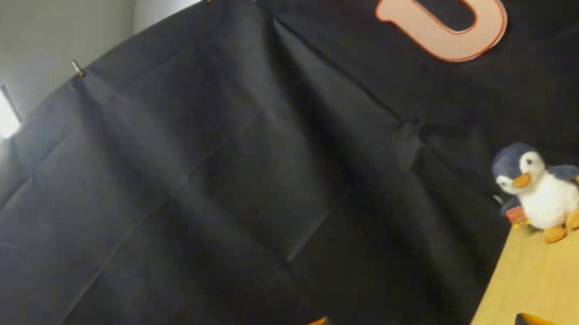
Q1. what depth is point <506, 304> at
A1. 19.9 inches

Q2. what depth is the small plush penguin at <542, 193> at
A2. 20.3 inches

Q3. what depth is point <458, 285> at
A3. 39.2 inches

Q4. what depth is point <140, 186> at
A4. 36.1 inches

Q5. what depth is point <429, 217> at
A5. 40.1 inches

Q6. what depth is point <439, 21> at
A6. 29.6 inches

